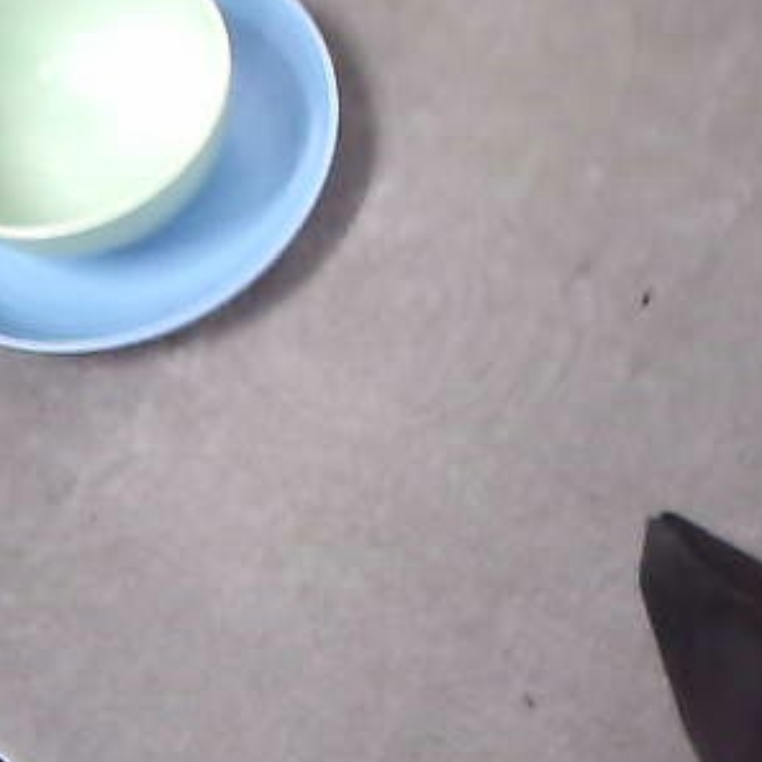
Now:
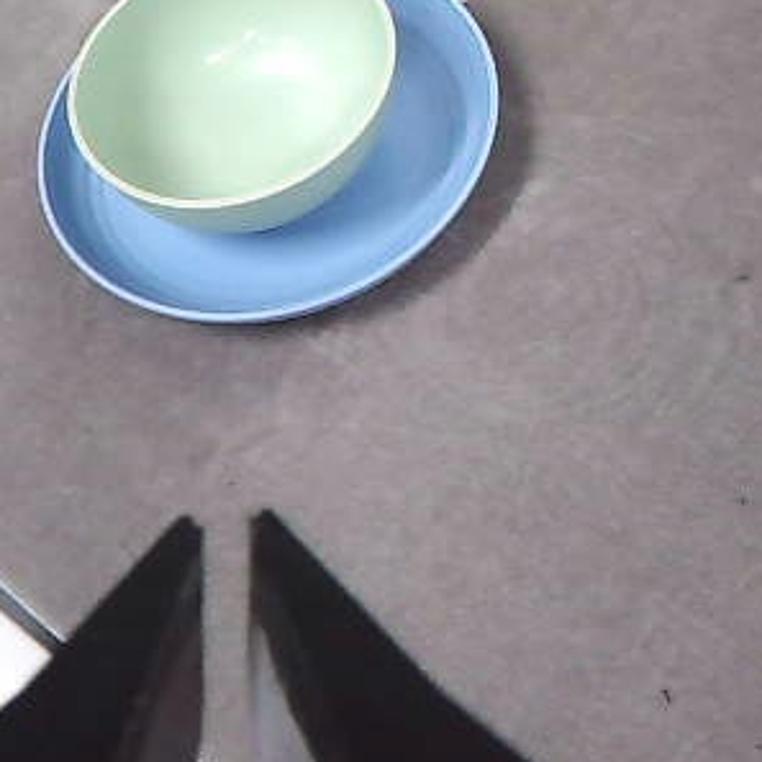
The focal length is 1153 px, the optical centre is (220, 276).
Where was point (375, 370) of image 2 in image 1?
[232, 389]
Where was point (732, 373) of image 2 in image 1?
[578, 368]
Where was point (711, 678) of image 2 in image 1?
[571, 680]
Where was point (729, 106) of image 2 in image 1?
[564, 94]
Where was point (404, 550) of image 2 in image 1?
[268, 574]
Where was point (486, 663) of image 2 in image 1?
[354, 684]
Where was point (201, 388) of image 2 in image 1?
[56, 420]
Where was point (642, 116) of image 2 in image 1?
[481, 109]
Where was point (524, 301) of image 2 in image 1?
[375, 307]
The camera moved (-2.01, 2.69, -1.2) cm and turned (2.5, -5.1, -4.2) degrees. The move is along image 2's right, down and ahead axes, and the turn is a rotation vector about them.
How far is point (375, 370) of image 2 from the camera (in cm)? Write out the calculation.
Same point in image 1: (232, 389)
Lens distortion: small
With the camera's turn undone = (232, 389) rotated by (-2.5, 5.1, 4.2) degrees = (325, 445)
Shift in y = 445 - 370 = 75 px
Pixels from centre = 445 - 276 = 169 px
Depth = (focal length × move down - pixels from centre × move ahead) / shift = (1153 × 2.69 - 169 × (-1.2)) / 75 = (3101.57 - (-202.8)) / 75 = 3304.37 / 75 = 44.1 cm
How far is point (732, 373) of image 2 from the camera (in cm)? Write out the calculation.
Same point in image 1: (578, 368)
Lens distortion: small
With the camera's turn undone = (578, 368) rotated by (-2.5, 5.1, 4.2) degrees = (686, 454)
Shift in y = 454 - 373 = 81 px
Pixels from centre = 454 - 276 = 178 px
Depth = (focal length × move down - pixels from centre × move ahead) / shift = (1153 × 2.69 - 178 × (-1.2)) / 81 = (3101.57 - (-213.6)) / 81 = 3315.17 / 81 = 40.9 cm
